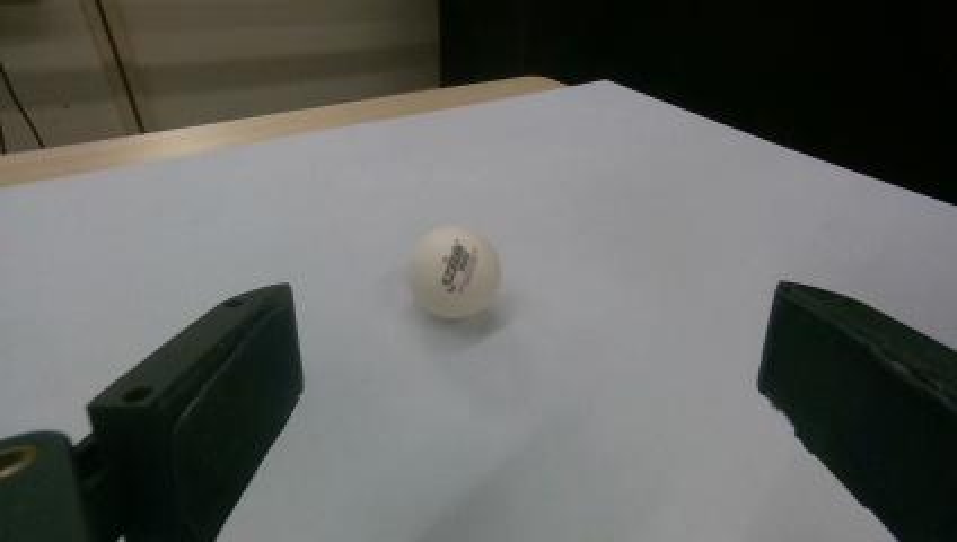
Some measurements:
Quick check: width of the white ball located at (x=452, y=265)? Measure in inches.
around 1.4 in

